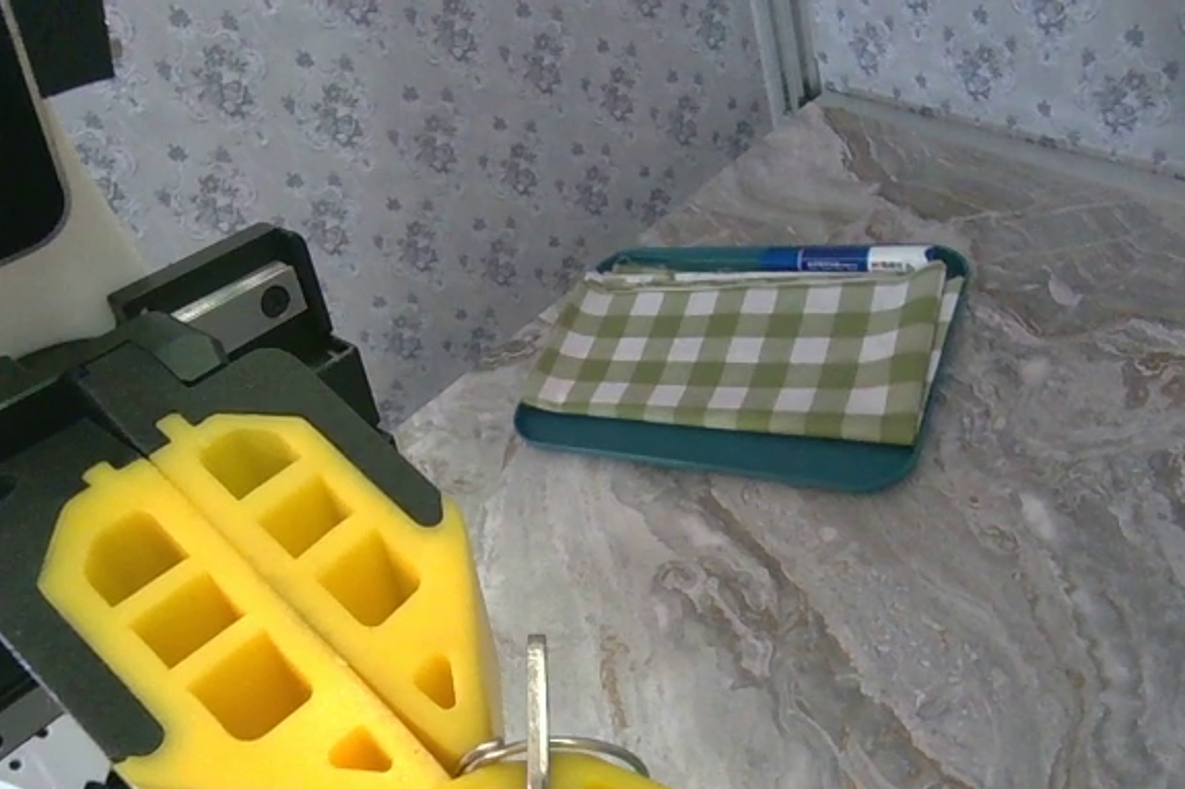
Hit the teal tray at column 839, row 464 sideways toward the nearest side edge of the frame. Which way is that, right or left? right
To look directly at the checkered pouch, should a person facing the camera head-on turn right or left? left
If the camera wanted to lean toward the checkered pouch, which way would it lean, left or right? right
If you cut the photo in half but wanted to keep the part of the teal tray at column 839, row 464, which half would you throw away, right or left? left
